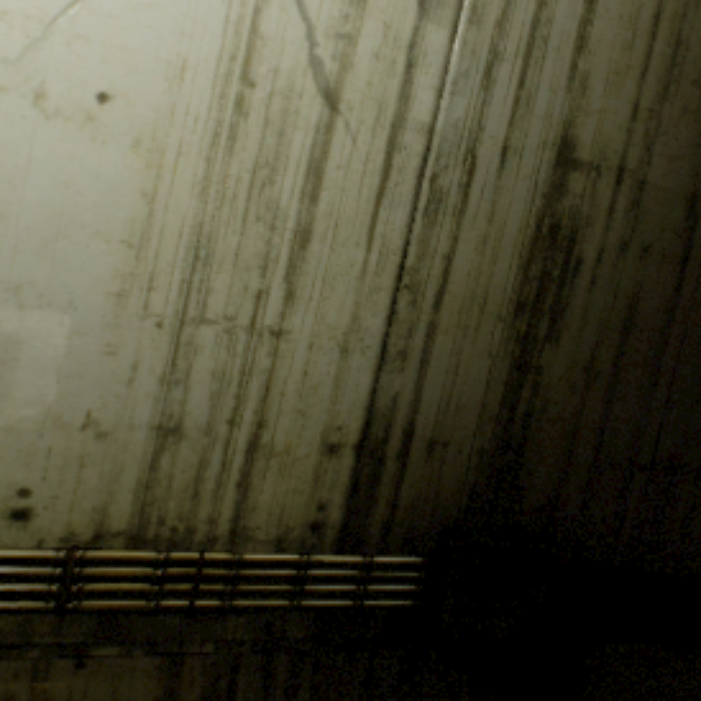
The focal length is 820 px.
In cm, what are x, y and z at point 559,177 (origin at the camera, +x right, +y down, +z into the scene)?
(117, -97, 438)

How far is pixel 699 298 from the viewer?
4.84 meters

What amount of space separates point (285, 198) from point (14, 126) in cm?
119

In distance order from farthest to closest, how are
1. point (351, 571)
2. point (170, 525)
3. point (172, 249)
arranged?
point (351, 571) → point (170, 525) → point (172, 249)

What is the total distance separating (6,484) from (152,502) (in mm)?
637

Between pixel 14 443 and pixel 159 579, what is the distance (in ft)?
3.17

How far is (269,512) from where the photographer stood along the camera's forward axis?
4.46m

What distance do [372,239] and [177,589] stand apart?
1976mm

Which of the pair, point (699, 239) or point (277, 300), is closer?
point (277, 300)

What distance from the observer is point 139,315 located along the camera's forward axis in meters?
4.02

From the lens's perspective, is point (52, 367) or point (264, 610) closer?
point (52, 367)

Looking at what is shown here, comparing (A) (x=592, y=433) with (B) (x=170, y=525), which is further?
(A) (x=592, y=433)

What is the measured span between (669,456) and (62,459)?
3.47 metres

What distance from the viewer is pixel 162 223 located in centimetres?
393

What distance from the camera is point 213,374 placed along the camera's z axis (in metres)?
4.19

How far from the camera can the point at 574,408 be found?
4.80 meters

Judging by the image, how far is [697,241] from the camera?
4.73 metres

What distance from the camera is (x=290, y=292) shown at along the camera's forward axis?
4.17 m

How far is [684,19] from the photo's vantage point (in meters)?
4.31

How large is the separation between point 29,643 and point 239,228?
217 cm

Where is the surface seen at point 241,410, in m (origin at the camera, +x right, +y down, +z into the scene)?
(-0.51, 0.28, 4.27)

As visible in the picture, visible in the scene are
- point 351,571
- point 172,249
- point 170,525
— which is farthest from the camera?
point 351,571

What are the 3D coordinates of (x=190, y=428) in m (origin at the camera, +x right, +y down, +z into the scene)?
(-0.75, 0.35, 4.23)
